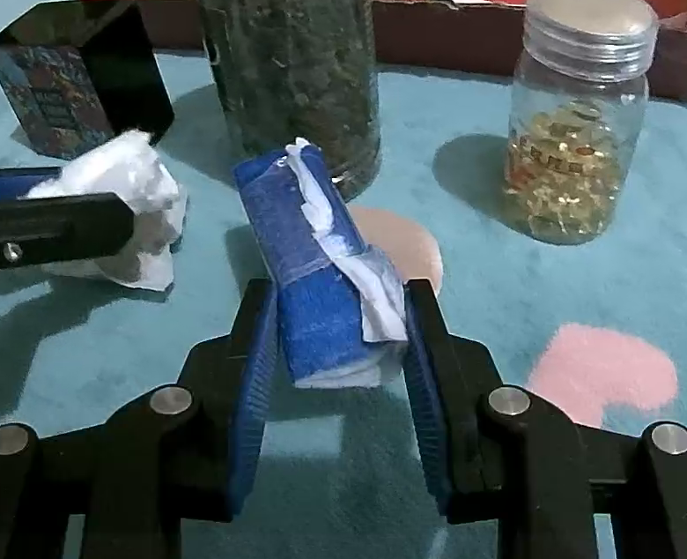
[request] What's the range from the camera to the spot at (6, 286)? Reply in plain English.
[reply] I'd estimate 18.4 centimetres.
[request] Which one's nearer, the spot at (476, 383) or the spot at (80, 299)? Reply in plain English.
[reply] The spot at (476, 383) is nearer.
[request] Check which of the spot at (455, 536) and the spot at (535, 406) is farther from the camera. Reply in plain English.
[reply] I think the spot at (455, 536).
[request] In the actual world, the spot at (182, 65) is how far from the spot at (455, 536)? Reply in plain English.
[reply] Straight line: 26.3 centimetres.
[request] What is the depth value of the spot at (182, 65)? Reply in plain English.
[reply] That's 27.4 centimetres.
[request] Tell me the distance between the camera and the spot at (49, 61). Reply in plain English.
[reply] The camera is 18.1 centimetres from the spot at (49, 61).
[request] how far the spot at (535, 406) from the spot at (49, 61)
Reply in plain English.
[reply] Somewhere around 20.5 centimetres.
